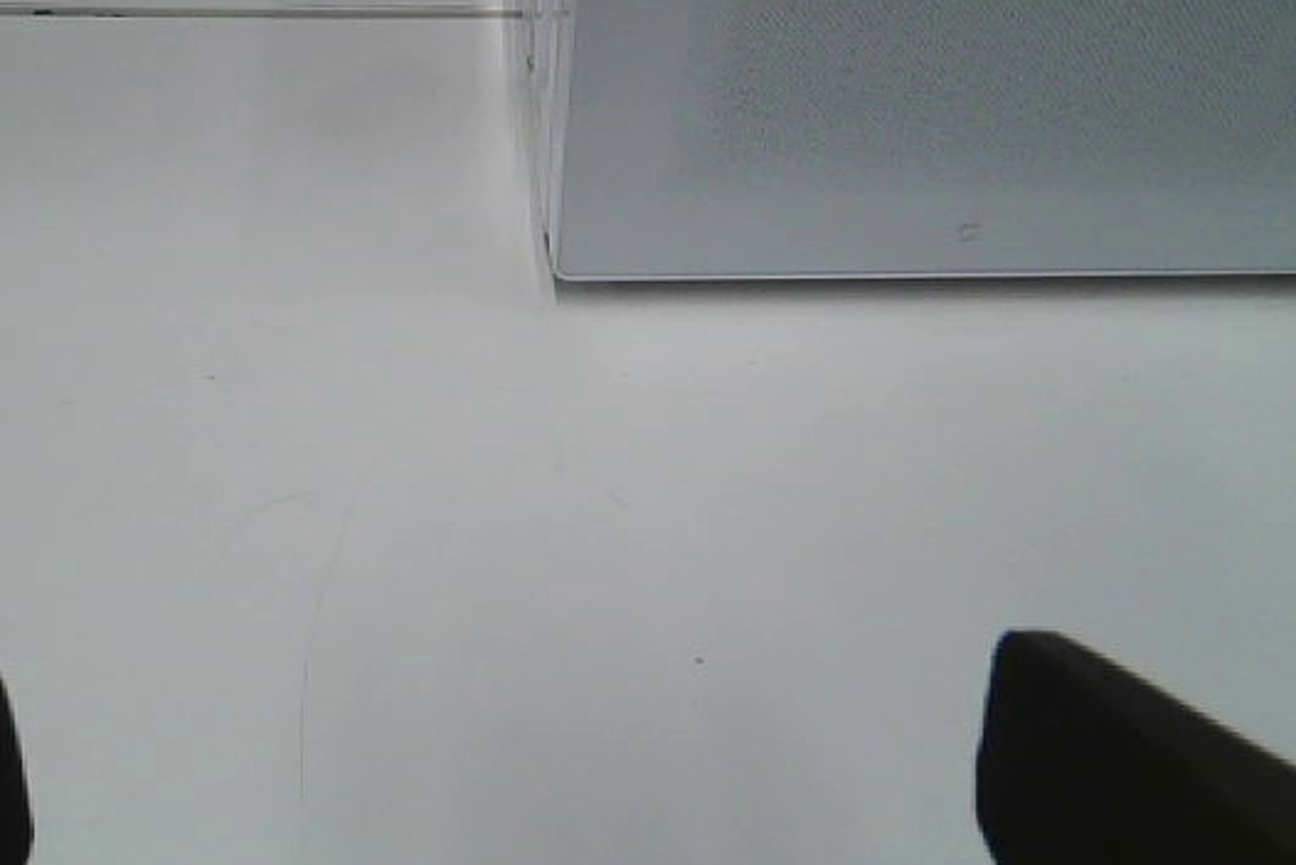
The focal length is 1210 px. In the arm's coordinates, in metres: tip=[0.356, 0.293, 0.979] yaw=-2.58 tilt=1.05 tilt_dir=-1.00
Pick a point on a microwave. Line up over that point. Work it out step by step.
Microwave: pixel (774, 104)
Spot straight below the gripper: below the image
Error right in the image ~ 0.105 m
Error up in the image ~ 0.350 m
Image right, in the arm's axes = (cos(yaw), sin(yaw)) = (cos(-2.58), sin(-2.58)) = (-0.846, -0.533)
Image up, in the arm's axes = (-sin(yaw), cos(yaw)) = (0.533, -0.846)
Move = error right * image right + error up * image up = 0.105 * (-0.846, -0.533) + 0.350 * (0.533, -0.846) = (0.098, -0.352) m
New position = tip + move = (0.356, 0.293) + (0.098, -0.352) = (0.454, -0.059) m
Length of the move = sqrt(0.098**2 + (-0.352)**2) = 0.365 m
Lined up to begin with (within 0.02 m)? 0.365 >= 0.02, so no
